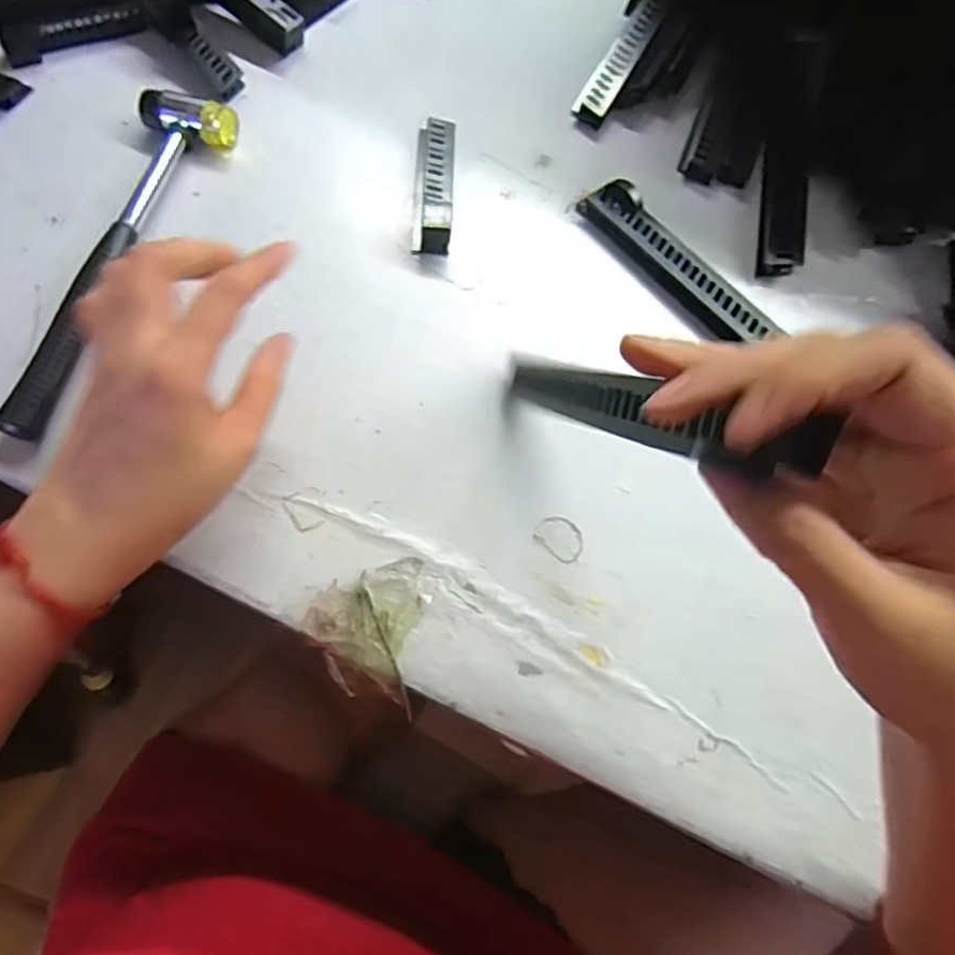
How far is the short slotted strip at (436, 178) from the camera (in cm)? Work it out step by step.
Opposite edges: (438, 118), (431, 255)
Real size ≈ 8.5 cm
Size in the image = √((438 - 431)² + (255 - 118)²) = 137 px
Focal length ≈ 620 px
Distance = focal length · real size / size in the image = 620 · 8.5 / 137 = 38.5 cm
